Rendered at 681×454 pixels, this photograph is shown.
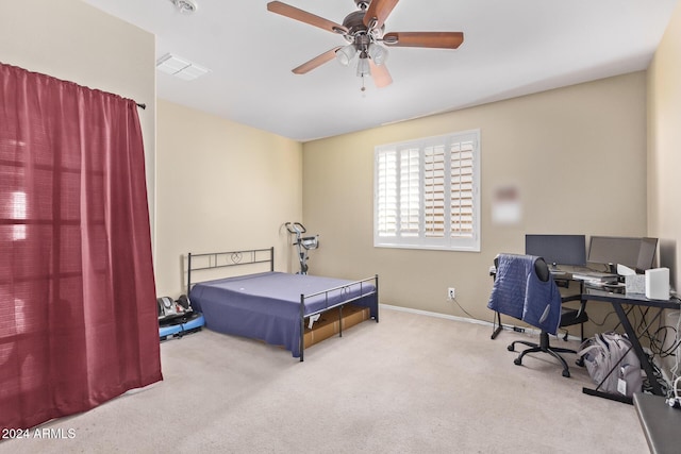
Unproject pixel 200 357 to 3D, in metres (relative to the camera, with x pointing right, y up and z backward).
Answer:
(-1.35, -1.27, -3.11)

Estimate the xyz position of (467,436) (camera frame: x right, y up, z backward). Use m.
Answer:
(0.78, -1.29, -1.97)

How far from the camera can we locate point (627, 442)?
1.90 meters

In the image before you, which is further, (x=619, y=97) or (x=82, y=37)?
(x=619, y=97)

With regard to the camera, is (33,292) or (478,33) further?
(478,33)

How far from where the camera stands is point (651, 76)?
3.01 m

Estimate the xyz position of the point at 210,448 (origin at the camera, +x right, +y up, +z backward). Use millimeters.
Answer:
(-755, -1281, -1858)

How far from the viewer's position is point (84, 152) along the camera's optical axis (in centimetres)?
223

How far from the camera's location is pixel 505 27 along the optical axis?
2.51 metres

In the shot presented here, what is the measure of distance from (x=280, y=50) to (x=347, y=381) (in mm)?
2913

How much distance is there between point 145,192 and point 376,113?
10.2 ft

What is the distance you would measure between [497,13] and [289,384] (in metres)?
3.25

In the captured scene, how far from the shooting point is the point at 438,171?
445cm

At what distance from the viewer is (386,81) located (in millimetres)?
2670

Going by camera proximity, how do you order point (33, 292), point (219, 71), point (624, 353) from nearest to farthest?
point (33, 292), point (624, 353), point (219, 71)

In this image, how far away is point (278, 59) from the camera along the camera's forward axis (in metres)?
3.00

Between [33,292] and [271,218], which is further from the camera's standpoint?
[271,218]

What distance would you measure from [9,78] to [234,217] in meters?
3.05

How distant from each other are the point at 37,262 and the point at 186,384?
1368mm

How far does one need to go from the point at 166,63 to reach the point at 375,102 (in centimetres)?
233

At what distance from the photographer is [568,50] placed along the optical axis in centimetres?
285

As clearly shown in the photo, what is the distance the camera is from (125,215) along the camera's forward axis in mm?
2438

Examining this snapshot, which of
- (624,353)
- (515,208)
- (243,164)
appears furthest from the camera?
(243,164)
